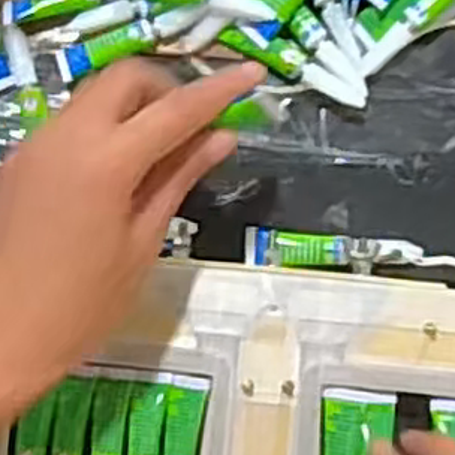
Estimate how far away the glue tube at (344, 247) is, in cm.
46.2
